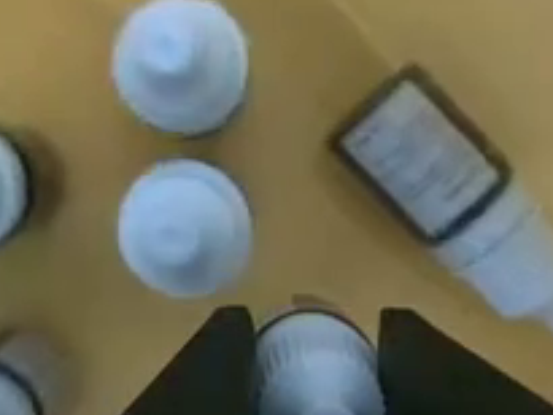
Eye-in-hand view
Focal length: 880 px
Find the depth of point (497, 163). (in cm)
14.2
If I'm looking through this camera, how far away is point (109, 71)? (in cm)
14.5
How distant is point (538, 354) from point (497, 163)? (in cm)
3.5
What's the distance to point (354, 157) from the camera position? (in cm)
13.8
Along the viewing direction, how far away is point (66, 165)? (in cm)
14.6
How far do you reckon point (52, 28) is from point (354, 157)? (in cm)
5.5
